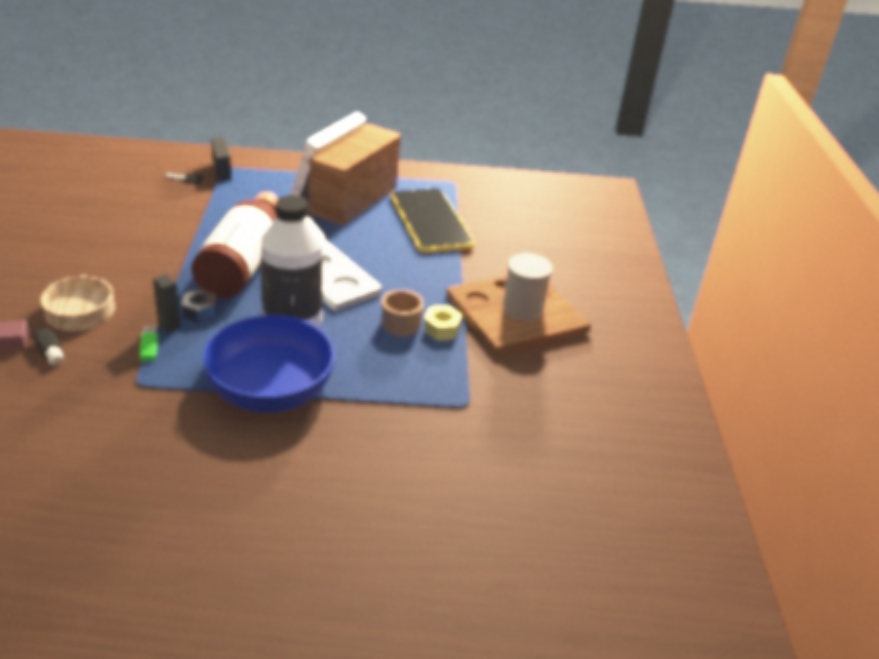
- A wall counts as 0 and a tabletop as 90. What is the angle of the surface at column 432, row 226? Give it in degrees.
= 90
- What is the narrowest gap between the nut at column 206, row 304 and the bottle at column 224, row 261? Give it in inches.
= 0.5
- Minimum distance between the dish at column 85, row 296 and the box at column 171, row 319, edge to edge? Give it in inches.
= 2.0
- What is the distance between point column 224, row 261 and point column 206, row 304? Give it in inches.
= 1.9
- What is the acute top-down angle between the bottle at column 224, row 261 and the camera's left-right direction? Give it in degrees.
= 80
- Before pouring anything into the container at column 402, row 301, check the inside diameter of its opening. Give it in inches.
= 1.4
